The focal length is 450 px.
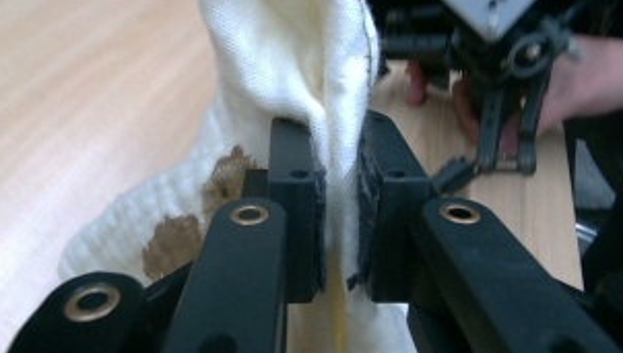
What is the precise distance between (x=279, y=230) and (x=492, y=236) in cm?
3.3

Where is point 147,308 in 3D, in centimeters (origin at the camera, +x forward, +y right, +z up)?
(6.3, -2.3, -1.9)

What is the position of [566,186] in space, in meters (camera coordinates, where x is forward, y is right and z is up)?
(0.343, 0.192, -0.007)

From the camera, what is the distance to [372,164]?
0.297ft

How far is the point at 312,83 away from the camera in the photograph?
0.104 meters

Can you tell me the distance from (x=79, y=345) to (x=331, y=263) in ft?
0.180

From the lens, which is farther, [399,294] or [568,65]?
[568,65]

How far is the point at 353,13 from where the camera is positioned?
0.096 m

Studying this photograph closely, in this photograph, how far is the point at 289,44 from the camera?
0.351 feet

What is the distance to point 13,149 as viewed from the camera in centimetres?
24.6

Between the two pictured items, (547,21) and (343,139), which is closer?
(343,139)

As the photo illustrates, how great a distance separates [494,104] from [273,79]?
207mm

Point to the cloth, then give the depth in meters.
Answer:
[293,19], 0.104 meters

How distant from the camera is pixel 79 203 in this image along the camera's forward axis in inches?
9.30

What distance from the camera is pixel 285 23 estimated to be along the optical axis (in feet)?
0.348

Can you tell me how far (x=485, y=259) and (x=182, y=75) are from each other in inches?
11.40

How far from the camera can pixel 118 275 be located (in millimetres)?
65

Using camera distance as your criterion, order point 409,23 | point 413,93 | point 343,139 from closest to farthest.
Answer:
point 343,139, point 409,23, point 413,93
